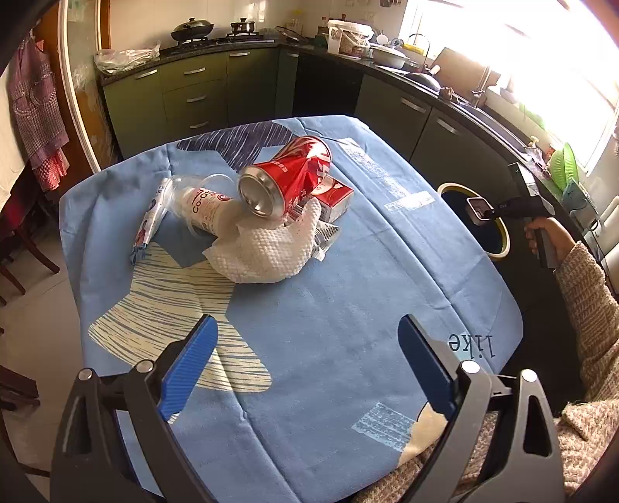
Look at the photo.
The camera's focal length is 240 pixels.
How far is pixel x=448, y=81 located from pixel x=378, y=162? [cm] No need to be exact.
113 cm

How far off is pixel x=423, y=71 from whoever took this picture? [cm] No need to be exact.
91 cm

What is the depth value of pixel x=219, y=121? [cm] No need to be exact.
152 cm

If I'm looking through this camera, how far away is pixel x=448, y=81? [cm] No need to be exact.
89 cm

